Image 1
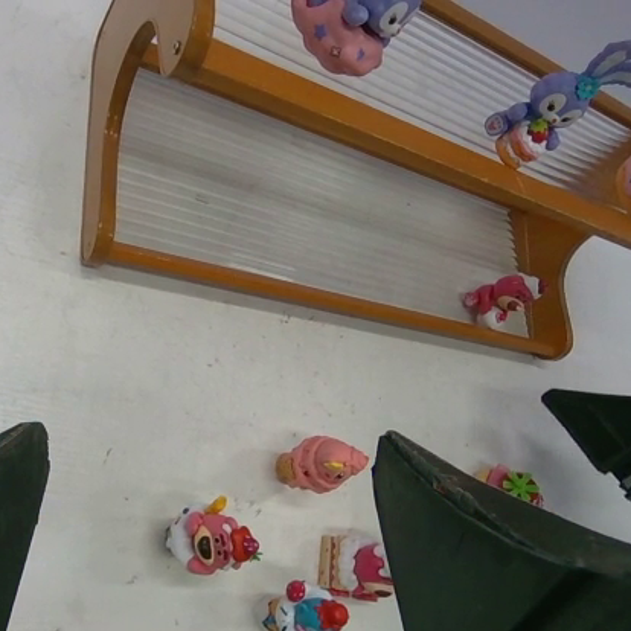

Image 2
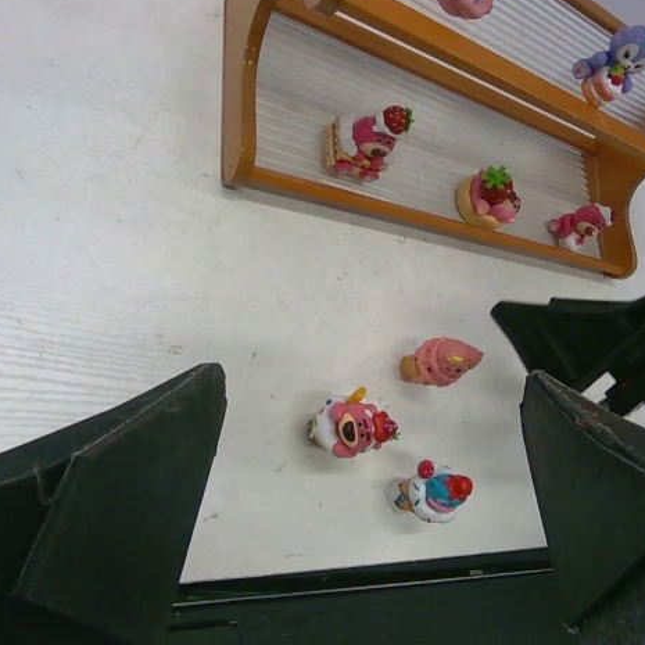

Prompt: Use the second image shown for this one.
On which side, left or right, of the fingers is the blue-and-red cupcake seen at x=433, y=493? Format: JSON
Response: {"result": "right"}

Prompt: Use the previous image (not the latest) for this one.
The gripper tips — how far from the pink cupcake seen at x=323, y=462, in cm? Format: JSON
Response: {"result_cm": 23.9}

